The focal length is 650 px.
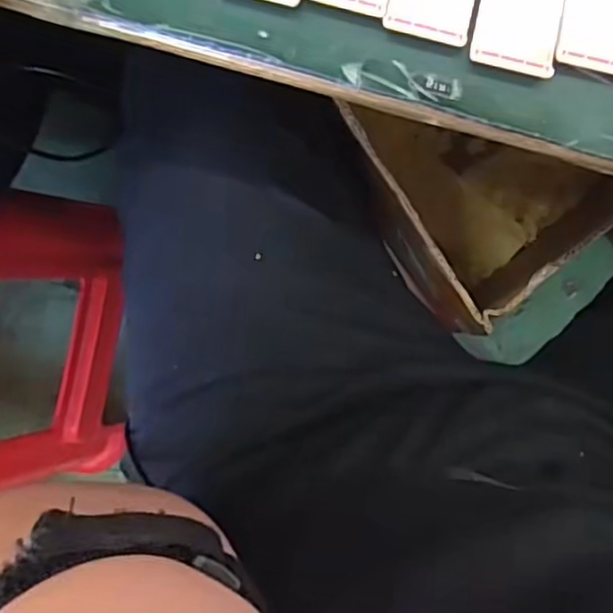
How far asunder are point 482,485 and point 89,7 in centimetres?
30.3

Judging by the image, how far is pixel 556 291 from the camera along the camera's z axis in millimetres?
974

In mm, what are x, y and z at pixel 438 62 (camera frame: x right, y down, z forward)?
(65, -117, 296)

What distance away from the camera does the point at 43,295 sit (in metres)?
1.07

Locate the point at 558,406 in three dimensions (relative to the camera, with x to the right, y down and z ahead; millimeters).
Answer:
(161, 63, 389)

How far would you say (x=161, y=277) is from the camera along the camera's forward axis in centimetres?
47.5

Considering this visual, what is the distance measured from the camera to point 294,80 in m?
0.31

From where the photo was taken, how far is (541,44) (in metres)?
0.28

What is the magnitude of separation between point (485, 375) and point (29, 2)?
0.32 metres

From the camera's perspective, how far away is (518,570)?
280mm

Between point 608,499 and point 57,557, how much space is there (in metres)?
0.28

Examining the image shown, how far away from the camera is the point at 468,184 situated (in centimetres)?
92.3

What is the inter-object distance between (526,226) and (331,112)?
0.54m

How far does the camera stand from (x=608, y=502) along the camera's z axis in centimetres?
33.1

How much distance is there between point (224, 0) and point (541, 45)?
0.491 ft

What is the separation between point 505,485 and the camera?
0.34 meters

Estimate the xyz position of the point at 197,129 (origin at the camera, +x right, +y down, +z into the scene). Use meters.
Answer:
(-0.068, -0.123, 0.459)
